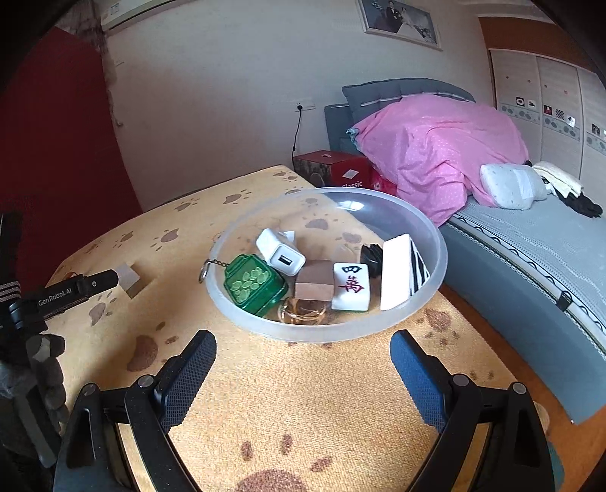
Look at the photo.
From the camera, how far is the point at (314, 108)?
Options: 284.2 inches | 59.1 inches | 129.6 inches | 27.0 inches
59.1 inches
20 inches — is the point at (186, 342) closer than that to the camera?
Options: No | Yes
Yes
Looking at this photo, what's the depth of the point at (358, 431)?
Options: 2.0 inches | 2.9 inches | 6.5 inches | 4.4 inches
4.4 inches
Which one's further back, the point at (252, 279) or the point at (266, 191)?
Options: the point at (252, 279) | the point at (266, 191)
the point at (266, 191)
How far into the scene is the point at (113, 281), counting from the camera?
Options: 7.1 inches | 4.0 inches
7.1 inches
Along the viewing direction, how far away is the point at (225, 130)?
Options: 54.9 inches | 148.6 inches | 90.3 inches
54.9 inches
